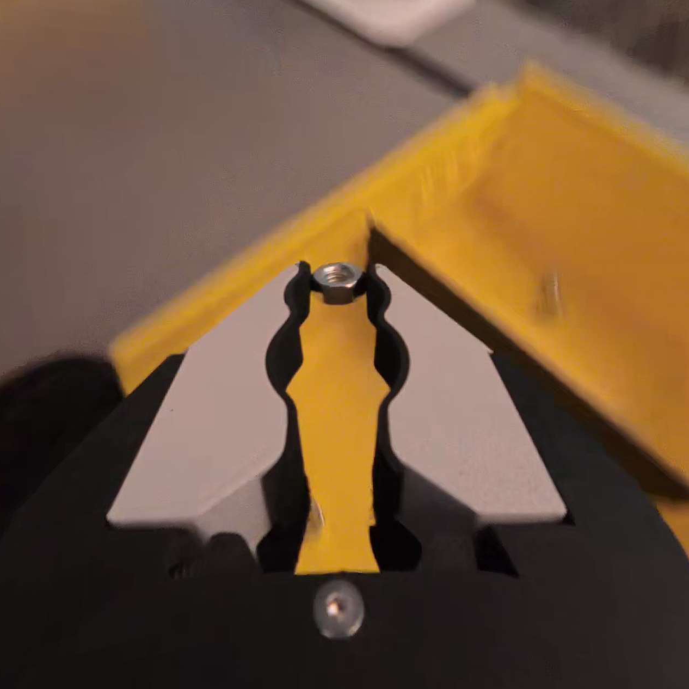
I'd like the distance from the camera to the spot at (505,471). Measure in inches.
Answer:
2.8 inches
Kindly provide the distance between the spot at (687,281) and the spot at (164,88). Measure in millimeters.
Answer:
432 millimeters
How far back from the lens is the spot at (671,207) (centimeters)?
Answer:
24.6 centimeters
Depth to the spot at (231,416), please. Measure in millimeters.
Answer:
81 millimeters
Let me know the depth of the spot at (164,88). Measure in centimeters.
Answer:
37.3 centimeters
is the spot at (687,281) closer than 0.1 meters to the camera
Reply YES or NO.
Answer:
NO
